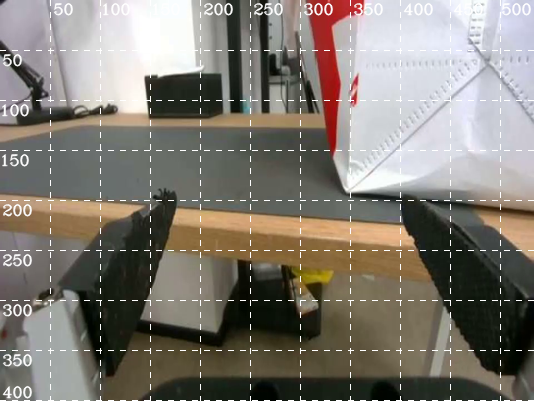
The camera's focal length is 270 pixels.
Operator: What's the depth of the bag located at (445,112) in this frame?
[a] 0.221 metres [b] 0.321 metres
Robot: a
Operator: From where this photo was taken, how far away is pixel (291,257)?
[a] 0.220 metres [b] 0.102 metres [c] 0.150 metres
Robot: a
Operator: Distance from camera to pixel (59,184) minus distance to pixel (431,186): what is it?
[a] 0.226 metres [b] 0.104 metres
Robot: b
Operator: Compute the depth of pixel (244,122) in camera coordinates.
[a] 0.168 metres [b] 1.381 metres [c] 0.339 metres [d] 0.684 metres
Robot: d
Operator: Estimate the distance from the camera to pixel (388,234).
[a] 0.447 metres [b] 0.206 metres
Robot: b
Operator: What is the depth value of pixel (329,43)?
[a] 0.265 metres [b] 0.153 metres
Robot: a
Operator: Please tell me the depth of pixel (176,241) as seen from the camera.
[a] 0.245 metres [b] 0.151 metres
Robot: a
